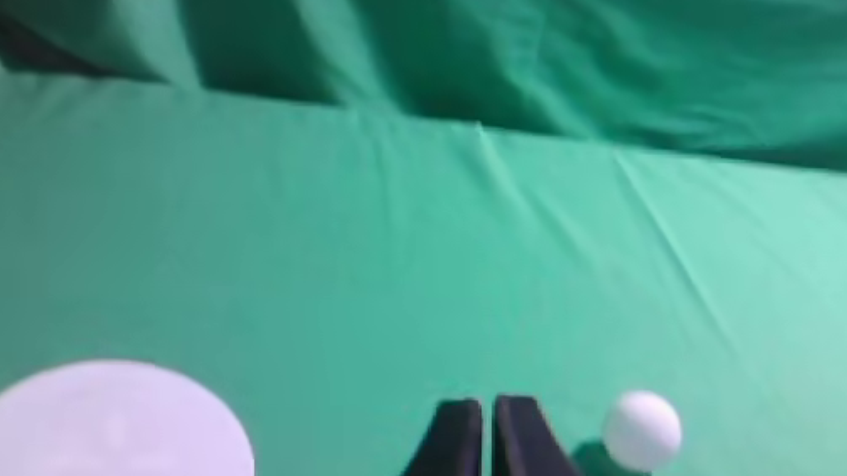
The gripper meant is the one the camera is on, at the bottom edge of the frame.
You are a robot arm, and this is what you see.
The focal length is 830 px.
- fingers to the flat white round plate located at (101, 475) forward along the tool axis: 18.9 cm
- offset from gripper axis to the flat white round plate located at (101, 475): 16.1 cm left, 14.4 cm down
